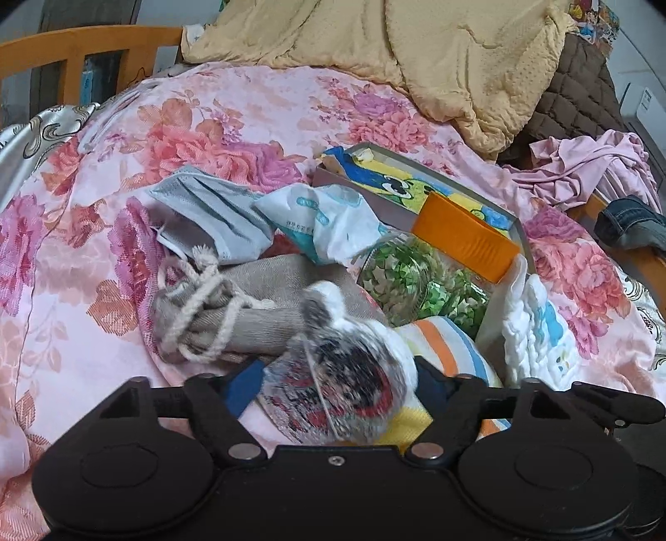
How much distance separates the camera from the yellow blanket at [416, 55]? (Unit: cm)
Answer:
About 78.2 centimeters.
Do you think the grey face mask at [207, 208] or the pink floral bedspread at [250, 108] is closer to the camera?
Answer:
The grey face mask.
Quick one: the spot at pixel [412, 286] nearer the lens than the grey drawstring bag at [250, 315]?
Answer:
No.
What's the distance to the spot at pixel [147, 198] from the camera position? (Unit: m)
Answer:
About 0.194 meters.
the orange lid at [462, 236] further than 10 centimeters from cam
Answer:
Yes.
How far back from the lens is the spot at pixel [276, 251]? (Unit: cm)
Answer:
About 22.5 centimeters.
